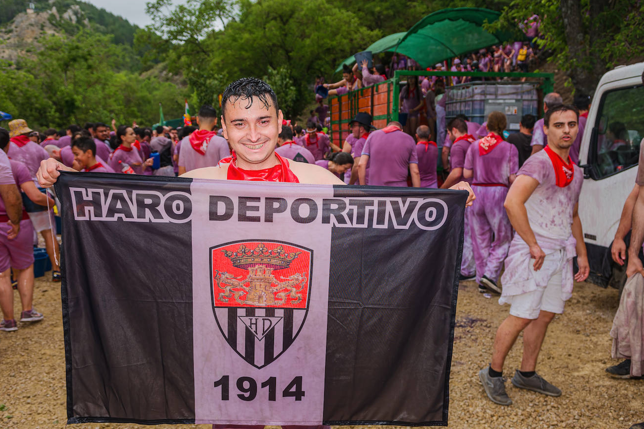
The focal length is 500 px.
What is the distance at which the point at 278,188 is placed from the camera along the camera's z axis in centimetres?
223

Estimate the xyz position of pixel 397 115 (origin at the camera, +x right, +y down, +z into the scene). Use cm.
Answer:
(148, -194, 982)

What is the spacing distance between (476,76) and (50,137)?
10230 mm

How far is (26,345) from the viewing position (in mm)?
5030

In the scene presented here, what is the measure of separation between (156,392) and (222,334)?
43 cm

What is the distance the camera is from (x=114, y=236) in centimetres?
228

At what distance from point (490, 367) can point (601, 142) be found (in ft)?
10.1

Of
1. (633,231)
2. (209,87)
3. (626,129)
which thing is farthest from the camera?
(209,87)

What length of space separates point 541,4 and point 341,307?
994cm

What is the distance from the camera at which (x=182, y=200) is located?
2266 millimetres

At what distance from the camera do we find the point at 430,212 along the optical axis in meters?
2.36

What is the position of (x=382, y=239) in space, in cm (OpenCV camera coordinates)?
(28, 11, 233)

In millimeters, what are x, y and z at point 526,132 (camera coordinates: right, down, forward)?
(2955, -1182, 7313)

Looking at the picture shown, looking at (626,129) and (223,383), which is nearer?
(223,383)

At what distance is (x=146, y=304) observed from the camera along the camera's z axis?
7.55ft

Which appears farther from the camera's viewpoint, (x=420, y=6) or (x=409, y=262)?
(x=420, y=6)

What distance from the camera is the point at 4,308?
5.22 metres

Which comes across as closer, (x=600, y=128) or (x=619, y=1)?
(x=600, y=128)

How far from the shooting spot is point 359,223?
2.31m

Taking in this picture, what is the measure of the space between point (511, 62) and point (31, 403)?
539 inches

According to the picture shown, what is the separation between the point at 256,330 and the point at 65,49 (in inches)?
1860

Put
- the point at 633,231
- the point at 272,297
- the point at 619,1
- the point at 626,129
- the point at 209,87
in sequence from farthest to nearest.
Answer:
the point at 209,87
the point at 619,1
the point at 626,129
the point at 633,231
the point at 272,297

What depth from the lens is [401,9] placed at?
3720 centimetres
